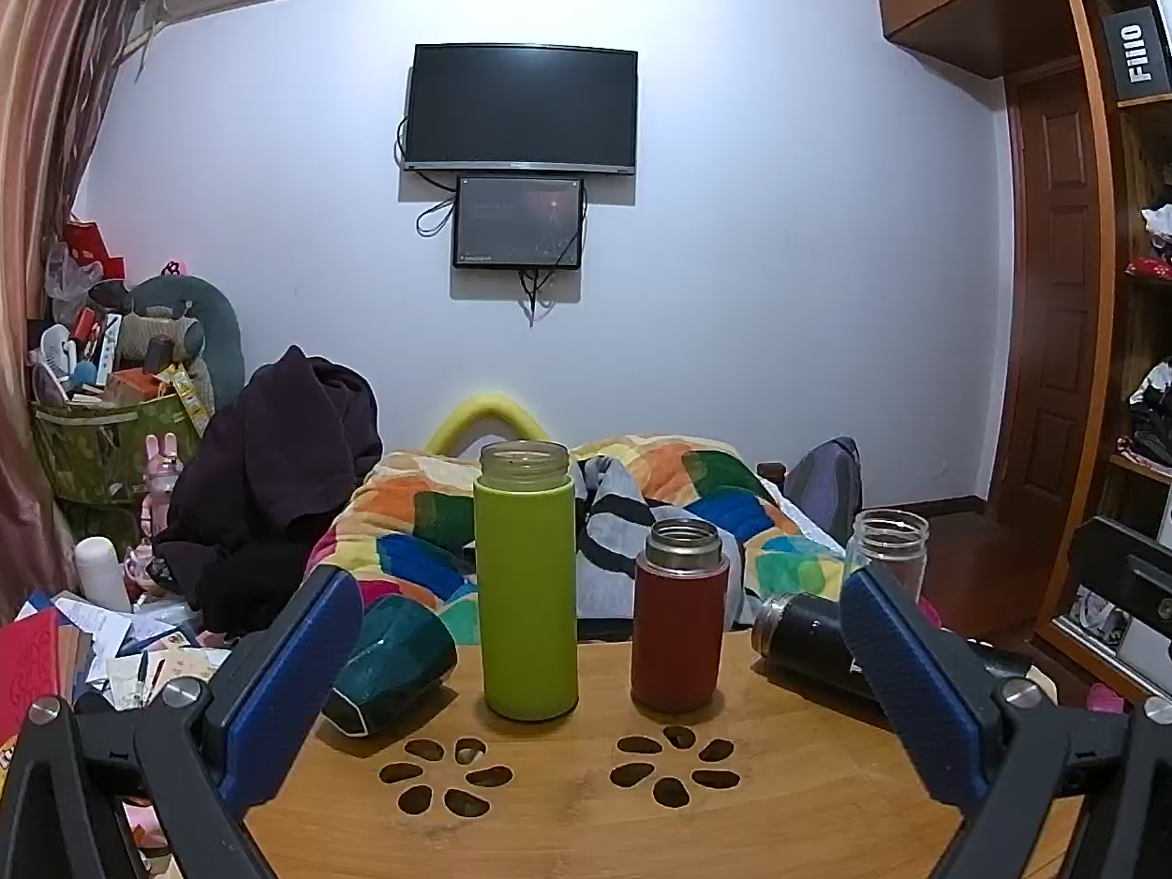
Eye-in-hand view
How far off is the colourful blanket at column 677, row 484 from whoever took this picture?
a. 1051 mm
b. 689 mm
a.
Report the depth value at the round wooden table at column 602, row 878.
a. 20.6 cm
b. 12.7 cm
a.
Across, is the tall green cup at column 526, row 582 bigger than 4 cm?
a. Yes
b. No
a.
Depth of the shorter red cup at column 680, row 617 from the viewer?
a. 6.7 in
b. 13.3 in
b.
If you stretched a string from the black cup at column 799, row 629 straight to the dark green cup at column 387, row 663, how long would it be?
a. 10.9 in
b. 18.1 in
a.
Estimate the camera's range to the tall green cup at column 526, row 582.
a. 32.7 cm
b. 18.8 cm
a.
